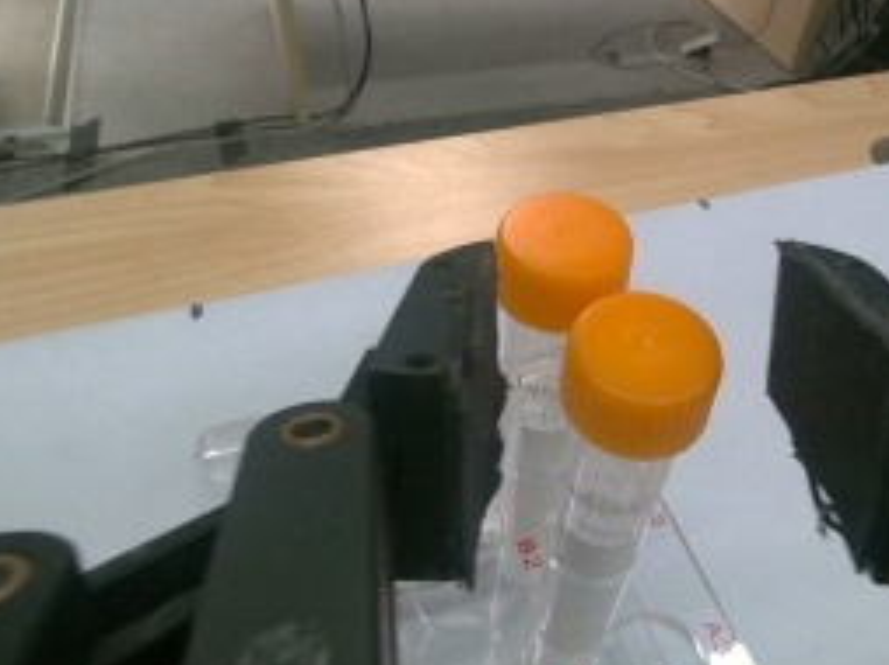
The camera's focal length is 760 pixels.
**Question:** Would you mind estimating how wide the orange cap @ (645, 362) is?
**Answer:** 1.9 centimeters

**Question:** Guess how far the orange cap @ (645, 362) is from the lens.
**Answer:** 9.6 centimeters

